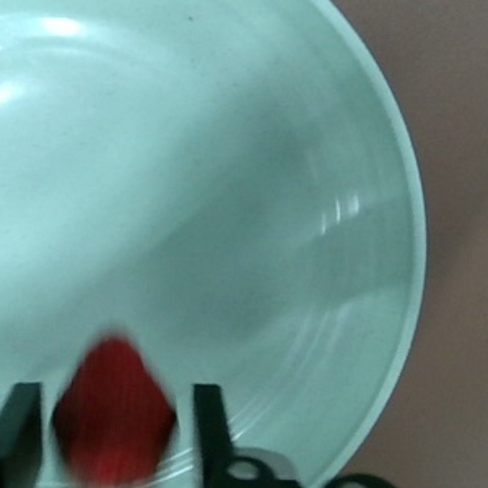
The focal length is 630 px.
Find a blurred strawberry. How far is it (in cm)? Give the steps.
Pixel: (114, 417)
Opposite edges: (79, 484), (146, 366)
Apparent size = √((146 - 79)² + (484 - 366)²) = 136 px
Actual size ≈ 3.1 cm
Distance = focal length · actual size / apparent size = 630 · 3.1 / 136 = 14.4 cm
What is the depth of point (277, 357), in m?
0.189
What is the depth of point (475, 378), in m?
0.203
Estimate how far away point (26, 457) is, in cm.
14.6
